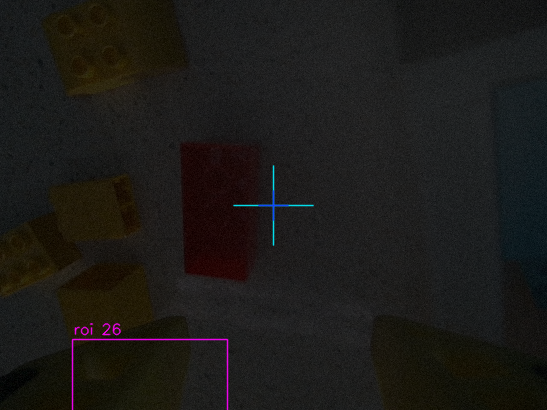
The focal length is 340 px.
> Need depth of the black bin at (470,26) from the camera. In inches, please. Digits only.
3.8
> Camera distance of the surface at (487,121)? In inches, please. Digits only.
4.1
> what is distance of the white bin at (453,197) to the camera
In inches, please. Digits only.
4.5
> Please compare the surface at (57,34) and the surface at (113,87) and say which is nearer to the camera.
surface at (57,34)
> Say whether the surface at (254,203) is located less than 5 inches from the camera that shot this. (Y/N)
N
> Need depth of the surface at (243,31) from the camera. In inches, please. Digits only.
5.9
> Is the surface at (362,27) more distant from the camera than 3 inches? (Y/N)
Y
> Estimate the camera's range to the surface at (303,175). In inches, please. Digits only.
6.4
